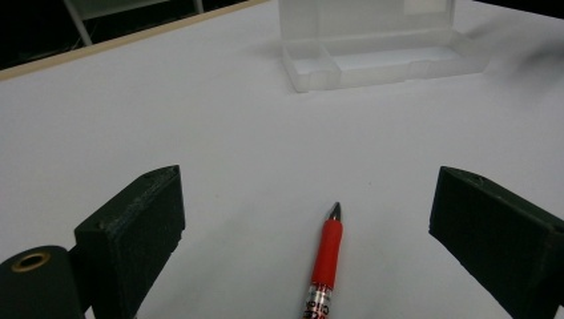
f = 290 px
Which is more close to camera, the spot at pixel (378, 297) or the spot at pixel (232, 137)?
That's the spot at pixel (378, 297).
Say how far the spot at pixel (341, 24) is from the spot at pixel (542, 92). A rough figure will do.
Roughly 8 in in a straight line.
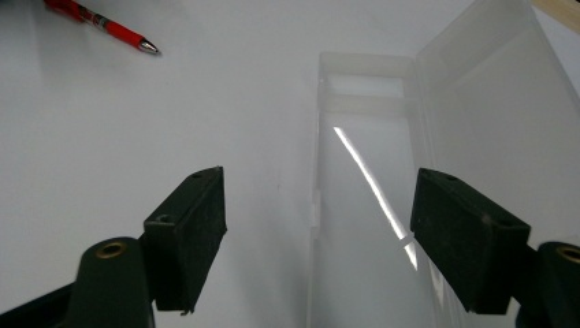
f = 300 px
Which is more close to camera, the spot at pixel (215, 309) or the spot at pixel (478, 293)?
That's the spot at pixel (478, 293).
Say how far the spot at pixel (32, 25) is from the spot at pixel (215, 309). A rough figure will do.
Roughly 12 in in a straight line.
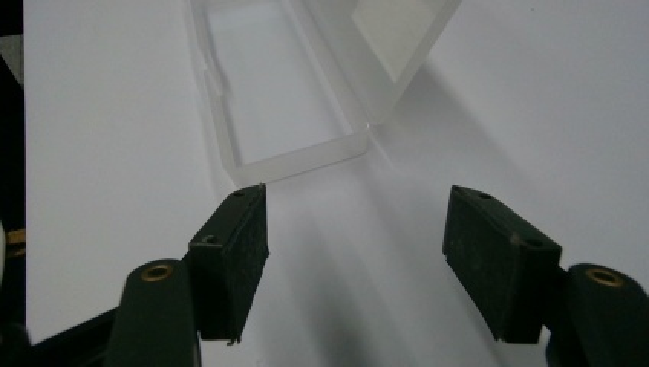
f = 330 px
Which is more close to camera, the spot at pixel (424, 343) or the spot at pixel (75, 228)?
That's the spot at pixel (424, 343).
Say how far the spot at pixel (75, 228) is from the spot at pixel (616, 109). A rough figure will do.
Roughly 11 in in a straight line.
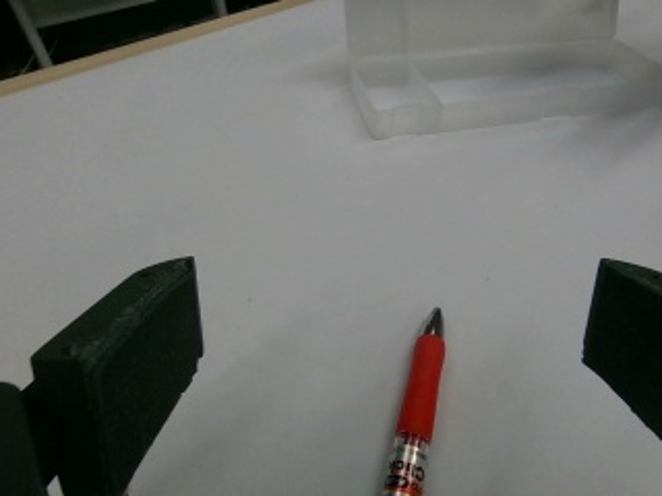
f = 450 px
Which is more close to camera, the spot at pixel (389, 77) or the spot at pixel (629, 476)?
That's the spot at pixel (629, 476).
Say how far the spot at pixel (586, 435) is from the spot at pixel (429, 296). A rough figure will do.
Roughly 3 in in a straight line.
